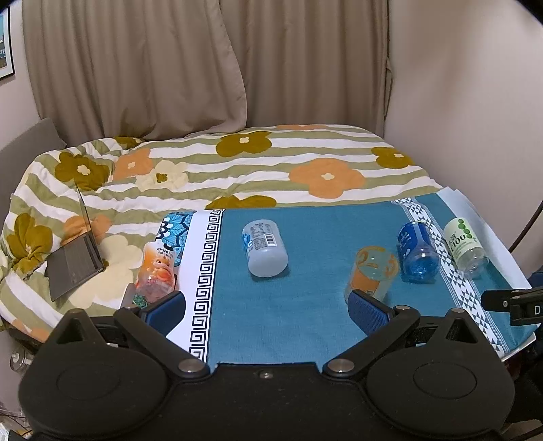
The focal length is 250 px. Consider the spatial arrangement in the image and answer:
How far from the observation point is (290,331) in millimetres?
324

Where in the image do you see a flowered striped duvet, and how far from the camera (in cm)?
(238, 169), 100.5 cm

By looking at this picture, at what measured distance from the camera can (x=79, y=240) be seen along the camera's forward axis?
2.426ft

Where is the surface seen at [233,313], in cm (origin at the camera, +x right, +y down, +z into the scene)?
(-4.7, 11.2, 34.7)

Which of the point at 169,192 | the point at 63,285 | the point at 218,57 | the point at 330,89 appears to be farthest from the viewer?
the point at 330,89

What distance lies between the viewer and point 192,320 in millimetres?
340

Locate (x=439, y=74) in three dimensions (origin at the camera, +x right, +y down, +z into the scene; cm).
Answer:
(80.7, -74.9, 79.1)

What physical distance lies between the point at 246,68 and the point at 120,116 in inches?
32.01

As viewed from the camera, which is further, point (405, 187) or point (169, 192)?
point (169, 192)

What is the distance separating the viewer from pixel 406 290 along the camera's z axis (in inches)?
13.93

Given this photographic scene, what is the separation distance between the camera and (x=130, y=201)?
886 millimetres

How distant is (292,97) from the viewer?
4.459 feet

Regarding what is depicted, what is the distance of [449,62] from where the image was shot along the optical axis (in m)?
0.692

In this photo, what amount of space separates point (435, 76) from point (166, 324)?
1.363m

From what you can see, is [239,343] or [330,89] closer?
[239,343]

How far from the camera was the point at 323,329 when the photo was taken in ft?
1.057

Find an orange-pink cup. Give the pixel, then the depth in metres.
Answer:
[156, 270], 0.336 metres

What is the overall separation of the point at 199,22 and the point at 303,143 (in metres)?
0.851

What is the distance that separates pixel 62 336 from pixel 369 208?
0.539 metres

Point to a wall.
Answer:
[475,101]

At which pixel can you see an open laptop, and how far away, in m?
(73, 257), 0.673 m
